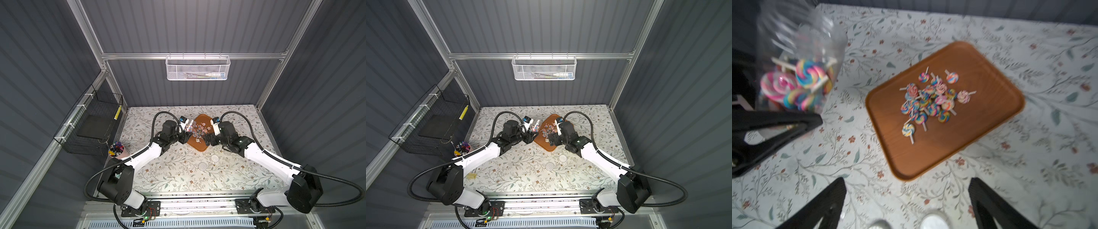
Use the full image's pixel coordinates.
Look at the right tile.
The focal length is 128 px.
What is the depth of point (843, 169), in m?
0.280
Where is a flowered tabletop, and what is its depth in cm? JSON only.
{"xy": [1029, 178], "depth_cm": 22.0}
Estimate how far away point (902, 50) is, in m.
0.377
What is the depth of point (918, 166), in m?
0.254
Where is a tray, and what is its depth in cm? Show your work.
Position in the image: (969, 139)
Edge pixels: (879, 142), (998, 69)
Size in pixels = √((998 - 879)² + (142 - 69)²) = 140 px
True size ≈ 30.6 cm
Distance from the camera = focal length · true size / size in pixels = 128 · 30.6 / 140 = 28.0 cm
